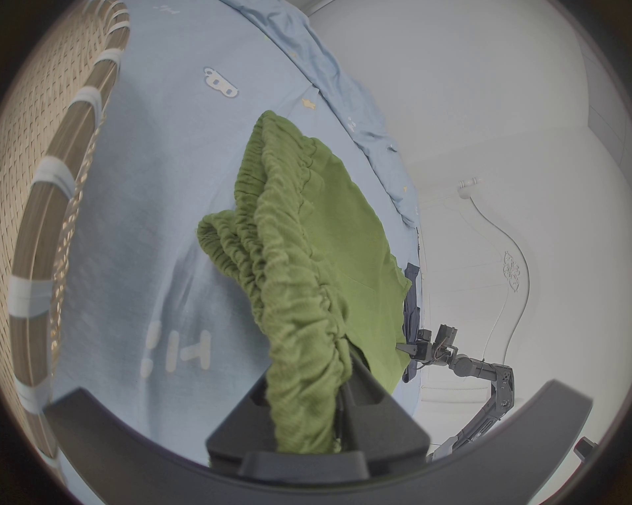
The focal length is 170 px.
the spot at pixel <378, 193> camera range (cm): 48.7
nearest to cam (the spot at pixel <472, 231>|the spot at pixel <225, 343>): spot at pixel <225, 343>
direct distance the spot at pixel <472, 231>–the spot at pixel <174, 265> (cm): 130.1
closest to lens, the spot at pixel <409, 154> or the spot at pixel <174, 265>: spot at pixel <174, 265>
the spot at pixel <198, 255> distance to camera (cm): 9.9
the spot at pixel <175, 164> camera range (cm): 9.2
